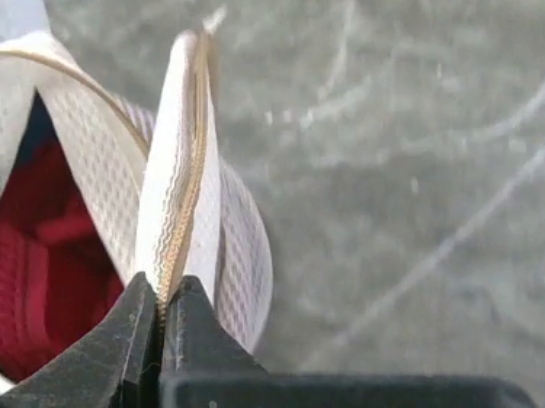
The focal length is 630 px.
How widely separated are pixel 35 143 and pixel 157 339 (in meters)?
0.172

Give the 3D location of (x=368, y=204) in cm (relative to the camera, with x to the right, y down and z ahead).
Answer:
(4.8, 0.0, 33.5)

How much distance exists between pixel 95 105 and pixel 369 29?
0.220m

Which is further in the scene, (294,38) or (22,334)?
(294,38)

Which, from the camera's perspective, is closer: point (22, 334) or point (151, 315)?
point (151, 315)

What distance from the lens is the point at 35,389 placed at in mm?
77

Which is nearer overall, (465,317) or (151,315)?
(151,315)

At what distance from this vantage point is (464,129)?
0.346 metres

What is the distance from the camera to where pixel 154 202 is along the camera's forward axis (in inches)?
5.76

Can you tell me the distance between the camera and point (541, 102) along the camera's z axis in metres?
0.345

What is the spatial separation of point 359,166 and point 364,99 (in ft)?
0.144

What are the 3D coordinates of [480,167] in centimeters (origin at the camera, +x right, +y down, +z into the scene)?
(10.3, -1.8, 33.3)

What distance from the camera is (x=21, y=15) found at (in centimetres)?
35.8

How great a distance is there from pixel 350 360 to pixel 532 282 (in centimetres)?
8.9

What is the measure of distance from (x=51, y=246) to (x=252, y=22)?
230 mm

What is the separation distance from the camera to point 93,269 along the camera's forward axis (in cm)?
24.4

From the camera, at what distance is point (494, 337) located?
0.293 meters

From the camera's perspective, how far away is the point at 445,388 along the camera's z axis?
0.116ft

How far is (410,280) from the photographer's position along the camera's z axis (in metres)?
0.312

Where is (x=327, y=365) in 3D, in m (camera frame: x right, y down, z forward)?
(0.025, 0.076, 0.299)

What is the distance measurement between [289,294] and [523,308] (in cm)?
10.6

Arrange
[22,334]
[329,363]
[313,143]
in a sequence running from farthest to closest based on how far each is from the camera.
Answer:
[313,143]
[329,363]
[22,334]

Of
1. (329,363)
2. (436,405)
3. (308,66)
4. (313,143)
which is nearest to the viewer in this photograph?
(436,405)
